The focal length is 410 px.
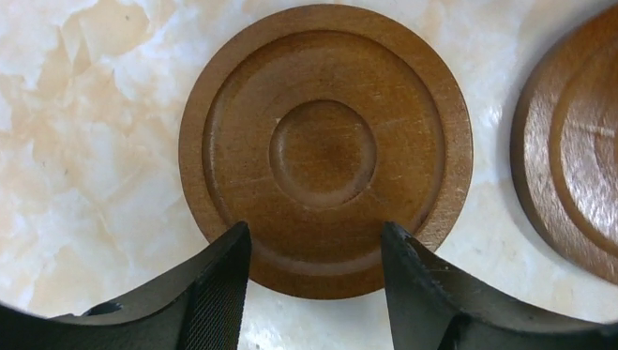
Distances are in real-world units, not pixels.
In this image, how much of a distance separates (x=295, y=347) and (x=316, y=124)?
9.1 cm

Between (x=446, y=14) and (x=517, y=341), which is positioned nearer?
(x=517, y=341)

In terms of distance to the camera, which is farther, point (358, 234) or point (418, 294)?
point (358, 234)

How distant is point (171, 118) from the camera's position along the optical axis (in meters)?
0.165

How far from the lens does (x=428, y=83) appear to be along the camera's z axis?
15.0cm

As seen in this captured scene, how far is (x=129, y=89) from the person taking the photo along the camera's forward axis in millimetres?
166

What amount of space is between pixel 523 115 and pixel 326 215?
0.269 feet

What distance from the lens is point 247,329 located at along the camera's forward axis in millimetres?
165

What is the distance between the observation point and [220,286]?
0.100 meters

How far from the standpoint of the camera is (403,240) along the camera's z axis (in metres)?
0.122

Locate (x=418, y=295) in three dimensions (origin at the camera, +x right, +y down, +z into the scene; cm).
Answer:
(2.6, 2.8, 9.5)

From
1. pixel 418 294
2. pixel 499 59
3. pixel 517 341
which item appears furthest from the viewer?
pixel 499 59

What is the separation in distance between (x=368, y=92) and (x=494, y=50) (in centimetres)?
5.1

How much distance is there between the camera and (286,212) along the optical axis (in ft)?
0.519

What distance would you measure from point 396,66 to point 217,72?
68mm

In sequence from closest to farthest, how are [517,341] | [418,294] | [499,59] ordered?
[517,341] < [418,294] < [499,59]

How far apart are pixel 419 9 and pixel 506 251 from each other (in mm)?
100

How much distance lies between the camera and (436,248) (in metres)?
0.152

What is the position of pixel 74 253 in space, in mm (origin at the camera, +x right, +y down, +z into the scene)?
(-99, 33, 171)

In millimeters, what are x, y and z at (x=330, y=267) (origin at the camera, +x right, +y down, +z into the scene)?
(8, 36, 158)

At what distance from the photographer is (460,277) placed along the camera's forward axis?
0.094 metres

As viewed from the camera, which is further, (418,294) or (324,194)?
(324,194)

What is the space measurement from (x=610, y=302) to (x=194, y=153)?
6.81 inches
